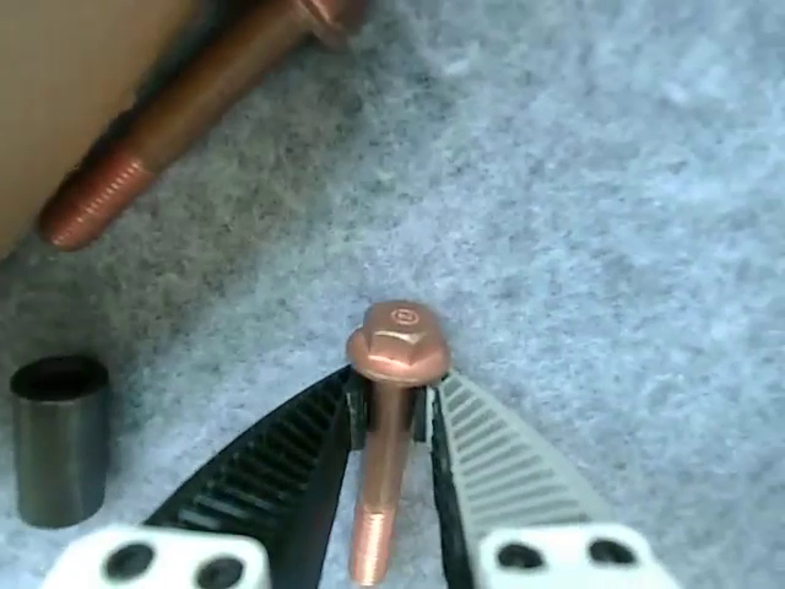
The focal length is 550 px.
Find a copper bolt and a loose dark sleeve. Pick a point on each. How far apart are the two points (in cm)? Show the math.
Copper bolt: pixel (390, 422), depth ~ 11.3 cm
Loose dark sleeve: pixel (60, 441), depth ~ 11.2 cm
Gap in the image plane ~ 6.7 cm
Depth gap = 11.3 - 11.2 = 0.1 cm
Total distance = sqrt(gap in the image plane**2 + depth gap**2) = sqrt(6.7**2 + 0.1**2) = 6.7 cm
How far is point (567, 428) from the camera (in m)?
0.120
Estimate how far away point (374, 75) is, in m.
0.096
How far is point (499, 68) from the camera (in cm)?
9.4
